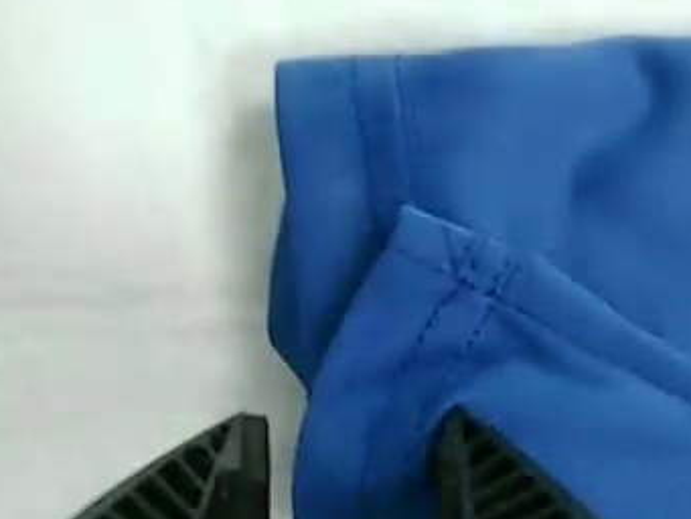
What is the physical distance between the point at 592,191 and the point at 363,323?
0.044 metres

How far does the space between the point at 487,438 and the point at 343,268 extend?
0.038 m

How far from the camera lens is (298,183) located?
0.148 meters

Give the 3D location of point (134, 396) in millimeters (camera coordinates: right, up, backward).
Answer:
(-38, -25, -163)

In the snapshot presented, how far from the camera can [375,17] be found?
0.533ft

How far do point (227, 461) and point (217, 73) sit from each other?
0.075 m

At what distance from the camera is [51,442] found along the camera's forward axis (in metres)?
0.164

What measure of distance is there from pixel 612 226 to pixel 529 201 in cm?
1.5

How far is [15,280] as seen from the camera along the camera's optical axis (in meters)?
0.166

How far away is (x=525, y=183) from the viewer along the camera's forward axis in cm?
14.7

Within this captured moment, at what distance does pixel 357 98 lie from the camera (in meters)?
0.149

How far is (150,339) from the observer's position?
163mm

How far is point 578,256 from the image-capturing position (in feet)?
0.486

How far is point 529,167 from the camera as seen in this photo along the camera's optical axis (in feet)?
0.484

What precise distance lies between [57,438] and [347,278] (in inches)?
2.49

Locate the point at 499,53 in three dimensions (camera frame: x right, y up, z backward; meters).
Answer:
(0.025, 0.033, -0.153)

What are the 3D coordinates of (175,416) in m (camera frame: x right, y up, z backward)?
(-0.031, -0.028, -0.162)

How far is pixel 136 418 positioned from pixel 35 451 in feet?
0.066
